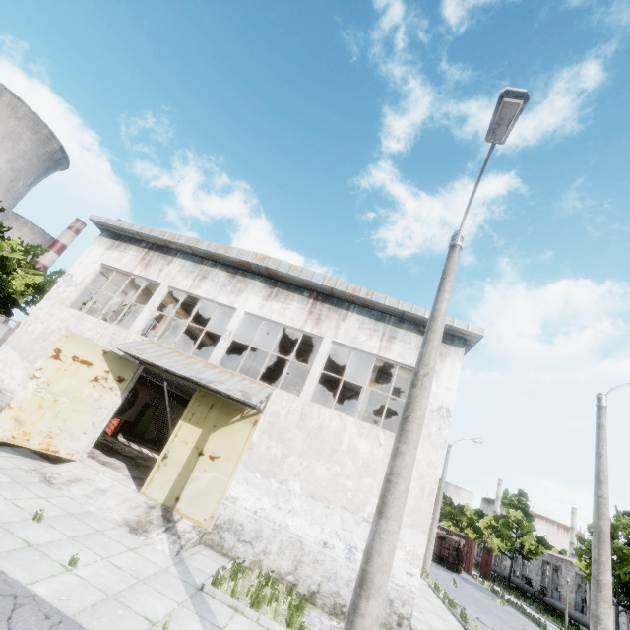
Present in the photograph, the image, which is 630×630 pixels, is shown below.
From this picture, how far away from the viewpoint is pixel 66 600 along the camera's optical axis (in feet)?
17.1

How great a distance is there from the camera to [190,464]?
11109mm

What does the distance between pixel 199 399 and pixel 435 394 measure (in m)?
8.95

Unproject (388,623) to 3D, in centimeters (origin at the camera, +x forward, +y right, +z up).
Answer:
(884, 206, -866)

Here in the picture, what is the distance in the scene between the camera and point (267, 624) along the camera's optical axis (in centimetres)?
698

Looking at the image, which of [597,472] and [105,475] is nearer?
[597,472]

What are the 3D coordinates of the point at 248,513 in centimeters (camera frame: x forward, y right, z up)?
(1031, -218, -649)

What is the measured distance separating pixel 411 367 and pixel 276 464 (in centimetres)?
615

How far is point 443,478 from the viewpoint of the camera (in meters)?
24.4

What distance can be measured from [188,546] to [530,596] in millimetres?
43170

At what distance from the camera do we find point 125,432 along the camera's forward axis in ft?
67.6

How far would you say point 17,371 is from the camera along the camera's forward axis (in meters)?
13.3

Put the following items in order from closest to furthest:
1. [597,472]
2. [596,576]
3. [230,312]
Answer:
[596,576]
[597,472]
[230,312]

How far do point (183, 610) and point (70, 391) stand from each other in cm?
853

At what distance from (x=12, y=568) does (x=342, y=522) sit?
794 cm

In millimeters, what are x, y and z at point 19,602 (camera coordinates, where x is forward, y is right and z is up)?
(4777, -4486, -4367)

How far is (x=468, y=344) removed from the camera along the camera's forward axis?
12.9 m

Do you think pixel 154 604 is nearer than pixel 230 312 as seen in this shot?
Yes

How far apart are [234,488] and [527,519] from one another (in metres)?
38.7

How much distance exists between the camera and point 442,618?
13.4m

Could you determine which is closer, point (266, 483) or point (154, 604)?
point (154, 604)

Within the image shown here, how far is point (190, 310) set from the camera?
78.7 ft

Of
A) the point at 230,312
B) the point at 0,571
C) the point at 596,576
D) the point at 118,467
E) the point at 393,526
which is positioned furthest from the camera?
the point at 230,312
